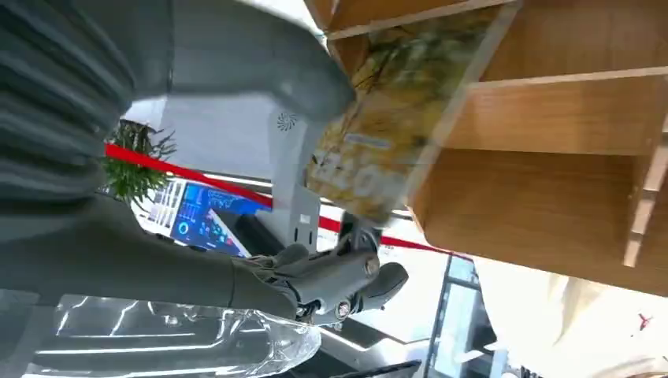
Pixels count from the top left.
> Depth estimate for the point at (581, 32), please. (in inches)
3.7 in.
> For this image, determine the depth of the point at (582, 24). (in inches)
3.8 in.
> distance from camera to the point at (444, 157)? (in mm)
221 mm.
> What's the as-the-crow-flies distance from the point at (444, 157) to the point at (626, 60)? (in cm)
13.5 cm.
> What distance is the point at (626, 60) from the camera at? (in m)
0.087 m.
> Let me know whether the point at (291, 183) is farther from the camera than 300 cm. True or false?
False.
